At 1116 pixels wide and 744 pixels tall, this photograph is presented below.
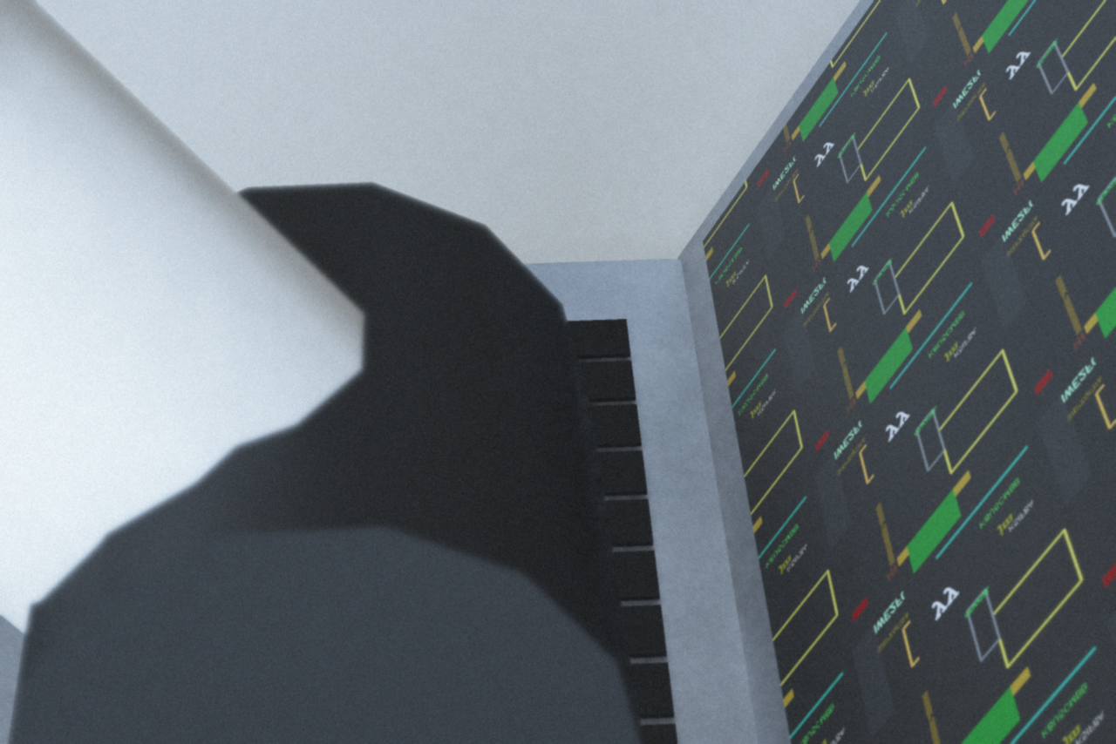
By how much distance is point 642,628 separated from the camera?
54.7cm

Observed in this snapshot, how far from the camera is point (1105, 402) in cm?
45.6

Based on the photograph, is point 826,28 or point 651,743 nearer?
point 651,743

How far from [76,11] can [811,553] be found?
393 mm

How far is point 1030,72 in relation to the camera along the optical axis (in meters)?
0.54

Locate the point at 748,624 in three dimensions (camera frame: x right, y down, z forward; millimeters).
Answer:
(38, 51, 545)

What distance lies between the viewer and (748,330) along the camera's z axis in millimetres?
614

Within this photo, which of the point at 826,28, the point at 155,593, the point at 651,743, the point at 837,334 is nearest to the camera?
the point at 155,593

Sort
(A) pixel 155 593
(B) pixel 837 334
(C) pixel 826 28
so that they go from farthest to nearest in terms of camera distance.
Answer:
(C) pixel 826 28 → (B) pixel 837 334 → (A) pixel 155 593

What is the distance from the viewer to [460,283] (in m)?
0.27

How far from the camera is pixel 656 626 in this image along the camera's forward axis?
547mm

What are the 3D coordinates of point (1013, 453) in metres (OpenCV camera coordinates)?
(0.080, 0.014, 0.477)

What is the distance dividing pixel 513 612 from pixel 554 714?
0.01 metres

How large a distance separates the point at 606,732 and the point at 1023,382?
255 millimetres

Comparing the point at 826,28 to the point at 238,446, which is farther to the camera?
the point at 826,28

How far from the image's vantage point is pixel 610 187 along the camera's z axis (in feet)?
2.41

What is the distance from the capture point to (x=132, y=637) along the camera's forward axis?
235mm

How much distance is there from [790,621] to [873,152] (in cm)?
12.0

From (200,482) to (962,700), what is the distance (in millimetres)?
241

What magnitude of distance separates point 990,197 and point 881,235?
0.04 m

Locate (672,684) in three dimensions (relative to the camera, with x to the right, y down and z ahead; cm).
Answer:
(2.2, 6.1, 53.3)

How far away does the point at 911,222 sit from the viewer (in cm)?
55.9

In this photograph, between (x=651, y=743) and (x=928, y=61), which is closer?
(x=651, y=743)
